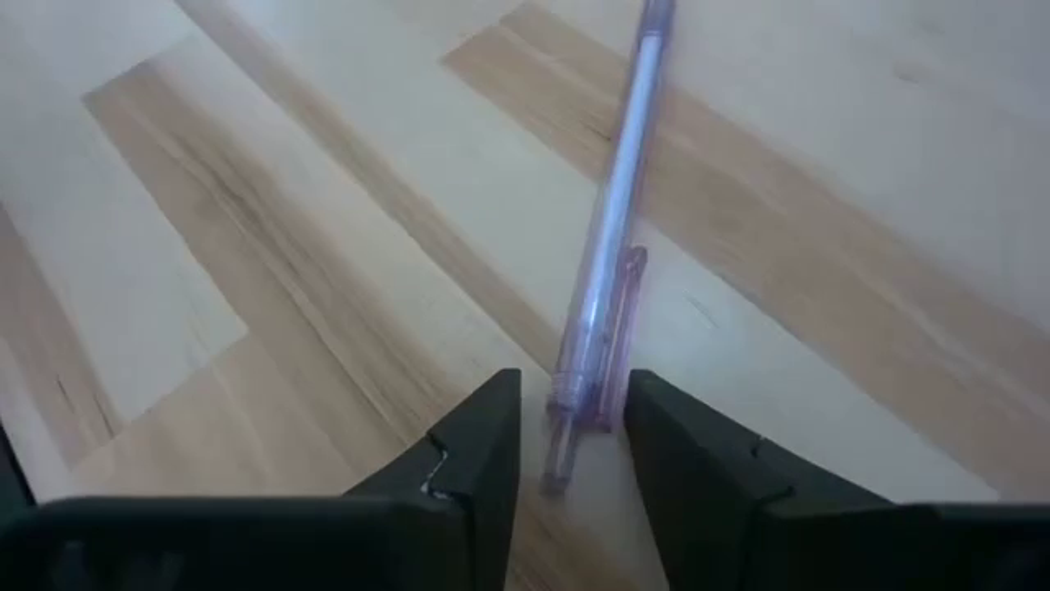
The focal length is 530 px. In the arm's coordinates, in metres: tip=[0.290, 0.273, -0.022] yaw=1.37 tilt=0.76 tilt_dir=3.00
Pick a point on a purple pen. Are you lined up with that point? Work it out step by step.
Purple pen: at (611, 232)
Where the gripper would land if lowered vertically: (579, 388)
Error right in the image ≈ 0.009 m
Error up in the image ≈ 0.033 m
Image right, in the arm's axes = (cos(yaw), sin(yaw)) = (cos(1.37), sin(1.37)) = (0.199, 0.980)
Image up, in the arm's axes = (-sin(yaw), cos(yaw)) = (-0.980, 0.199)
Move = error right × image right + error up × image up = 0.009 × (0.199, 0.980) + 0.033 × (-0.980, 0.199) = (-0.031, 0.015) m
New position = tip + move = (0.290, 0.273) + (-0.031, 0.015) = (0.259, 0.288) m
Length of the move = √((-0.031)² + 0.015²) = 0.034 m
Lined up (within 0.02 m)? 0.034 ≥ 0.02, so no
